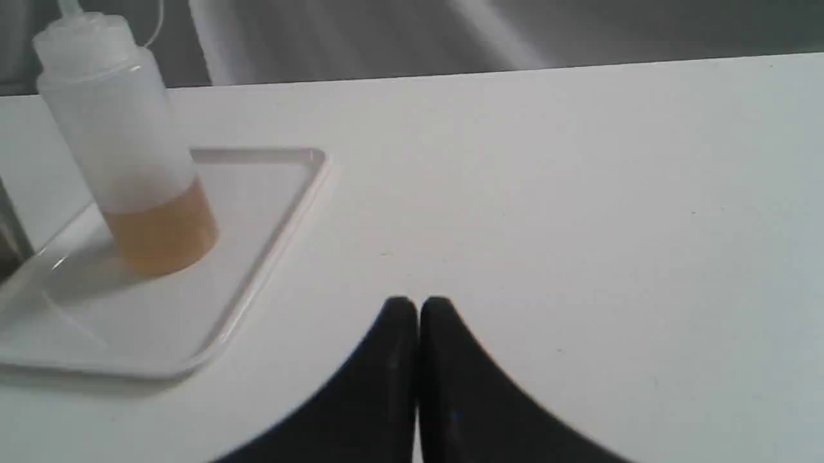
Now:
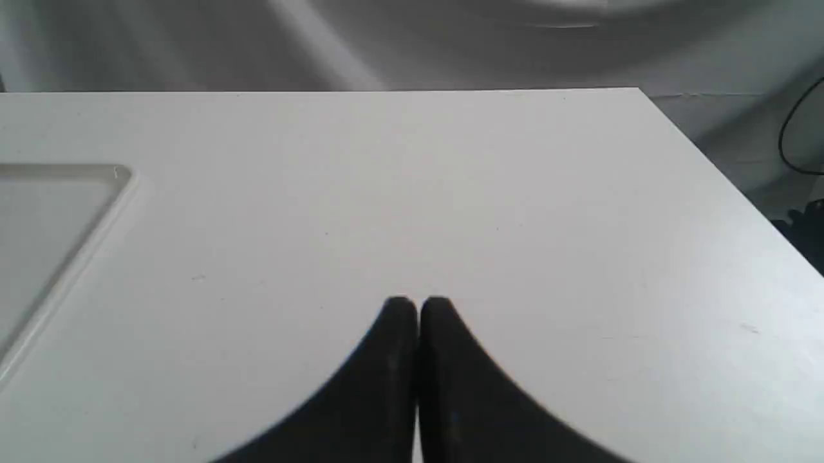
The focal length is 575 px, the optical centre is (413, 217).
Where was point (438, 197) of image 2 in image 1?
[625, 180]
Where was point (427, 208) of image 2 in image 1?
[614, 192]
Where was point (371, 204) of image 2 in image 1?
[552, 188]
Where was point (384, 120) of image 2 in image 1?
[563, 100]
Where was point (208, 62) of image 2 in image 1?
[387, 50]
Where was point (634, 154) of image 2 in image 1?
out of view
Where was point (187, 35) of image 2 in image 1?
[368, 25]
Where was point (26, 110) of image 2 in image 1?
[236, 101]
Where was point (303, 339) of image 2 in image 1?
[487, 322]
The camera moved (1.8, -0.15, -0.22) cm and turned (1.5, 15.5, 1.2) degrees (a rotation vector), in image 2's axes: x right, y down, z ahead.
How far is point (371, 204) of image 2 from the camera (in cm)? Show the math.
In image 1: (552, 188)
Lens distortion: small
Corrected for the turn = (552, 188) rotated by (-1.5, -15.5, -1.2) degrees = (393, 203)
Disparity in x = 393 - 371 = 22 px
Pixels from centre = 393 - 413 = -20 px
Depth = (focal length × move right - pixels from centre × move ahead) / disparity = (575 × 1.8 - (-20) × (-0.22)) / 22 = (1035 - 4.4) / 22 = 1030.6 / 22 = 46.8 cm
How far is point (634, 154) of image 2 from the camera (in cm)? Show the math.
In image 1: out of view, so can't triangulate
Depth ≈ 57.8 cm
